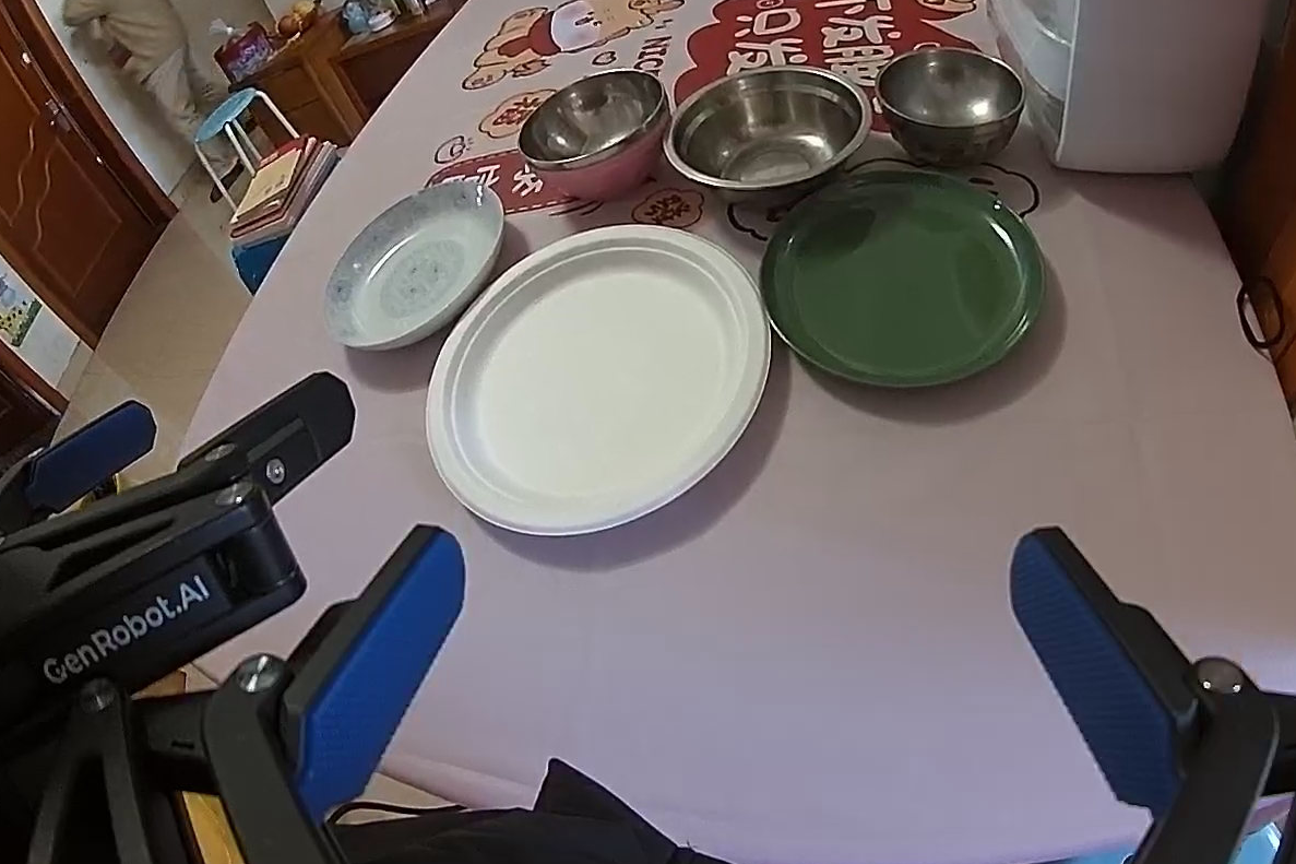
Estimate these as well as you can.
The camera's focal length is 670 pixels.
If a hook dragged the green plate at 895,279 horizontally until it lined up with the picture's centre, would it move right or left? left
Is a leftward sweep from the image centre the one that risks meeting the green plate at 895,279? no
